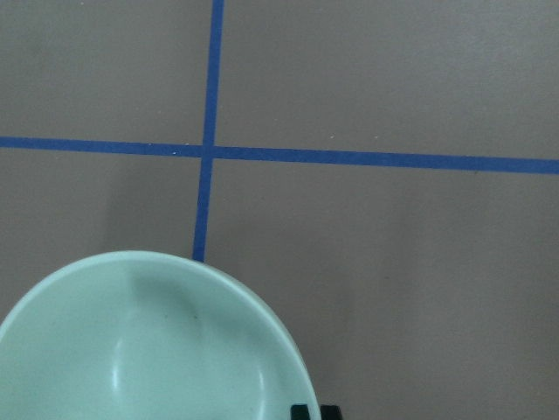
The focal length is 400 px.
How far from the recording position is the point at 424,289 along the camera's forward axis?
282mm

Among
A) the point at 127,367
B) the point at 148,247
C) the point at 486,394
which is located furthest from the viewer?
the point at 148,247

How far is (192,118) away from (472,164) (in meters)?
0.214

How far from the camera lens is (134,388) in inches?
7.96

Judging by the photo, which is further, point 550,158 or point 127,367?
point 550,158

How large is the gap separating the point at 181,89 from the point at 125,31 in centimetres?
7.6

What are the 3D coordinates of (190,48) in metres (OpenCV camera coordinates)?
(-0.073, -0.131, 0.331)

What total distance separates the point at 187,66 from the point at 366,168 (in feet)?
0.550

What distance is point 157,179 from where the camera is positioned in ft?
1.078

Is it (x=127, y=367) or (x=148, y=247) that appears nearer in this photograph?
(x=127, y=367)

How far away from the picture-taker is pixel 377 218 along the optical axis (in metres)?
0.291

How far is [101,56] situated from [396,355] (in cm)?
33.8

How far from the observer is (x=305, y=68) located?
0.310 m

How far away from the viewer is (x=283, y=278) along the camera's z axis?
0.992 ft

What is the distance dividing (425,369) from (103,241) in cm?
26.7

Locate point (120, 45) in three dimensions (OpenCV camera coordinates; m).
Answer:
(-0.136, -0.139, 0.344)

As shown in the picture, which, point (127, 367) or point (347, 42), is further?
point (347, 42)

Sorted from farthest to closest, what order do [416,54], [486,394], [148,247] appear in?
[148,247]
[416,54]
[486,394]

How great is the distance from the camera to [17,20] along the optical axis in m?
0.369

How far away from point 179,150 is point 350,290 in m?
0.173

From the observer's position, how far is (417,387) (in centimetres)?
27.8

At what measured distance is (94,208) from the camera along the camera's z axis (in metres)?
0.338

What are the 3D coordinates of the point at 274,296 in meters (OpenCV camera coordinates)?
(-0.004, 0.066, 0.302)
